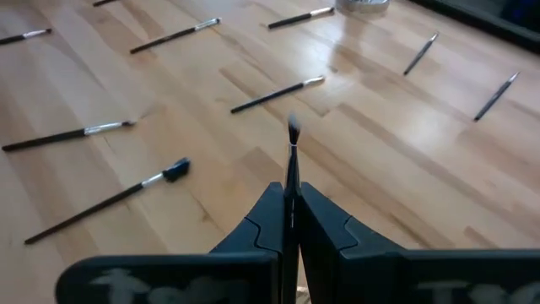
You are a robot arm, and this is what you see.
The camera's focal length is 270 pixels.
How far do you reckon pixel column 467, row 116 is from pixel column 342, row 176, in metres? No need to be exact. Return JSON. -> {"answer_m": 0.20}
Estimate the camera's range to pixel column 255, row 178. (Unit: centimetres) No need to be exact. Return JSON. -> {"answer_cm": 29}
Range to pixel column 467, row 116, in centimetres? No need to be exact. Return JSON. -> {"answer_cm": 35}
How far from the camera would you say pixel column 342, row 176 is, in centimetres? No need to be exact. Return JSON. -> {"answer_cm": 29}
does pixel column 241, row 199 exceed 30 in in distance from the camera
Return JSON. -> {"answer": false}
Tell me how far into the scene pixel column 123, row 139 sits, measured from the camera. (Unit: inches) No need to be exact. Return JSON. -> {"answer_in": 12}
